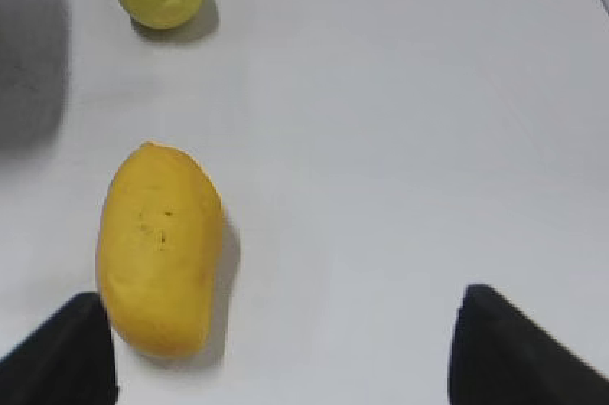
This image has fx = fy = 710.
**Of the two upright gridlines in a rule-of-thirds overlay, which one, right or left, is closer to the mango?**
left

**Stitching this image onto the left end of a panorama, would the mango sit nearer the stitch line than the far edge?**
no

